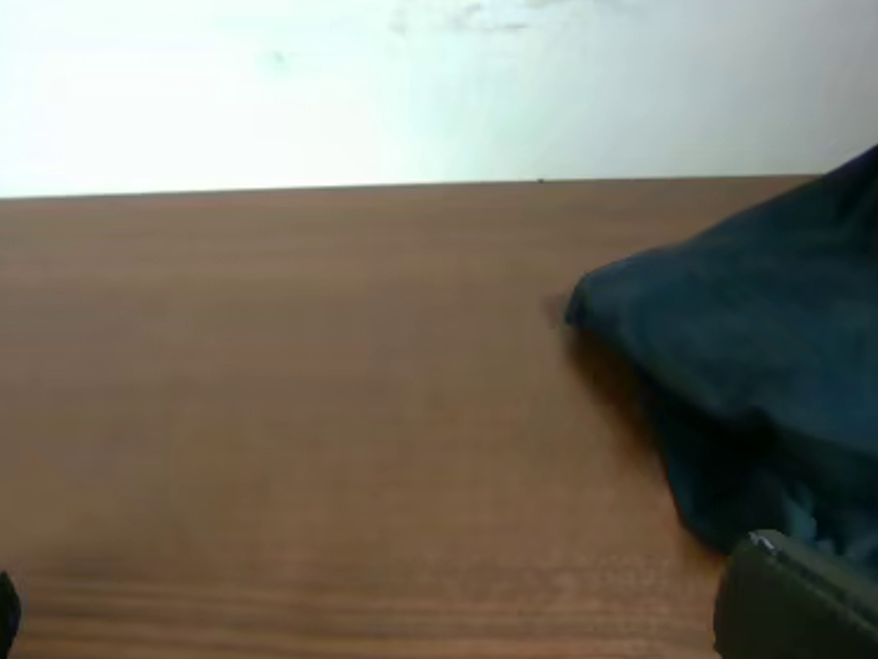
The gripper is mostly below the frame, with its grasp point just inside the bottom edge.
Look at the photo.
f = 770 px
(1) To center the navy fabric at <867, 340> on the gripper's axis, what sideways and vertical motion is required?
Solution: right 20.1 centimetres, down 4.2 centimetres
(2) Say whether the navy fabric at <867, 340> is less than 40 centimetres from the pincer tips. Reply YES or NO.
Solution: YES
